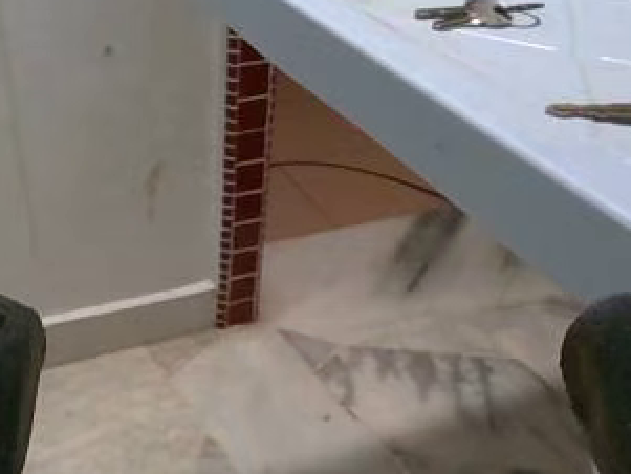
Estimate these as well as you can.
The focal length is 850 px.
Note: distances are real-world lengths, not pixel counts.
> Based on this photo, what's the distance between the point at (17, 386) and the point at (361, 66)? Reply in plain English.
Going straight from the point at (17, 386) to the point at (361, 66) covers 0.358m.
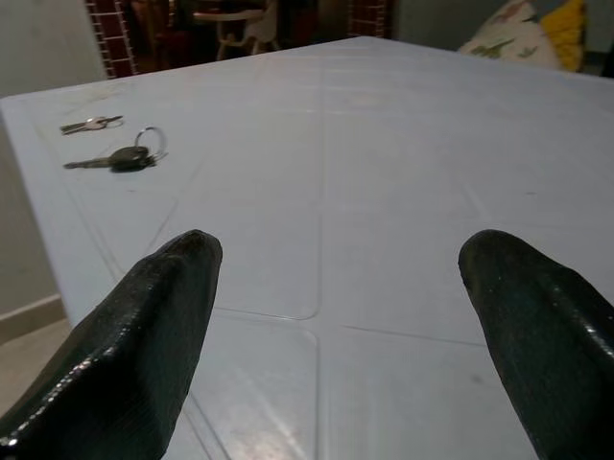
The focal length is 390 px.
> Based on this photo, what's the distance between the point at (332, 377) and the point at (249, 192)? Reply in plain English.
Going straight from the point at (332, 377) to the point at (249, 192) covers 0.178m.
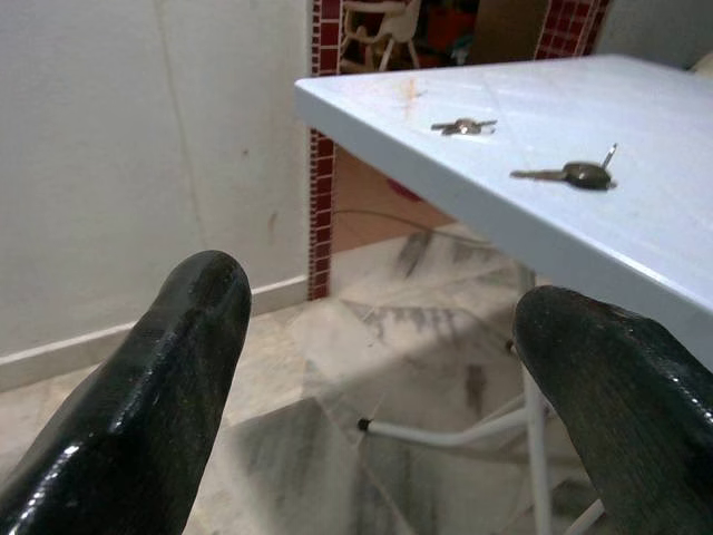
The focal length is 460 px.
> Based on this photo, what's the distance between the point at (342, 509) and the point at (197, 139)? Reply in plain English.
Going straight from the point at (342, 509) to the point at (197, 139) covers 0.792m.
